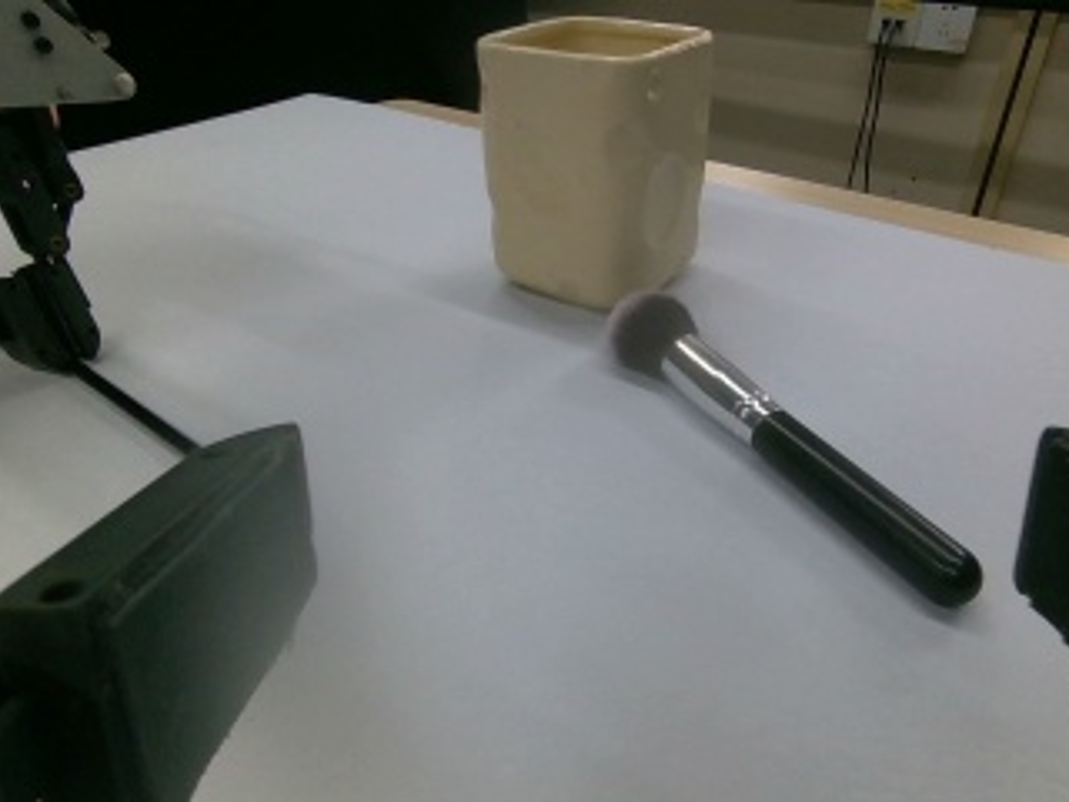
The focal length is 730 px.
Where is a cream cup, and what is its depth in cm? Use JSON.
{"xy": [592, 152], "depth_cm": 28.2}
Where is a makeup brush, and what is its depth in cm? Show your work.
Location: (793, 452)
Edge pixels: (618, 309), (982, 587)
Size in pixels = √((982 − 618)² + (587 − 309)²) = 458 px
Real size ≈ 15.7 cm
Depth = focal length × real size / size in pixels = 730 × 15.7 / 458 = 25.0 cm
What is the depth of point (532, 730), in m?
0.17
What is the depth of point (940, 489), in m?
0.24
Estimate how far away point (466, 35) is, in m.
1.26
